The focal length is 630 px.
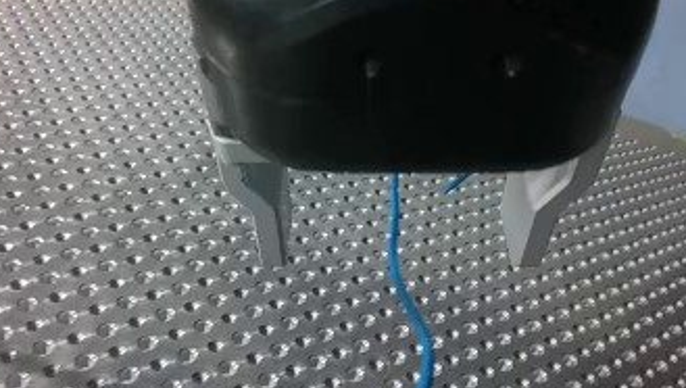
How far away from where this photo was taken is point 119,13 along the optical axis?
1.951 ft

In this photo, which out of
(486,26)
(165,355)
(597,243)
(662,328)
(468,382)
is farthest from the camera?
(597,243)

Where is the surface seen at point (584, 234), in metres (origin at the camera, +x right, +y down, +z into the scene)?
(0.186, 0.031, 0.487)

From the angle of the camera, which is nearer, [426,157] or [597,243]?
[426,157]

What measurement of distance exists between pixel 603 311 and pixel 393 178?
0.173 meters

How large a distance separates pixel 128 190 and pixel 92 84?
13.3 cm

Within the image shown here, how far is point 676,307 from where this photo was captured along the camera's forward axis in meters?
0.438

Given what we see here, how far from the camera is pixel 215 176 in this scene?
1.406 ft

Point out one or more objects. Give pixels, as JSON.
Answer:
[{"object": "blue cable", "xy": [409, 307]}]

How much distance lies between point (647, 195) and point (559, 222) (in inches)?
5.10

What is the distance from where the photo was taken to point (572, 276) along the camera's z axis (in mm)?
438

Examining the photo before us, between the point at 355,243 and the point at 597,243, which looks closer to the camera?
the point at 355,243

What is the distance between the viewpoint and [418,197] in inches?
18.65

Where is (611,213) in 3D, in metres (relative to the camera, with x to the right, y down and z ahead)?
(0.223, 0.016, 0.524)

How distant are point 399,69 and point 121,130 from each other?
0.397 metres

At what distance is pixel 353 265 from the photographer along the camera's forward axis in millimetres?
389

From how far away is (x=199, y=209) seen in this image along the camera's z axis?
395 mm

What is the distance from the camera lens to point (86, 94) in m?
0.470
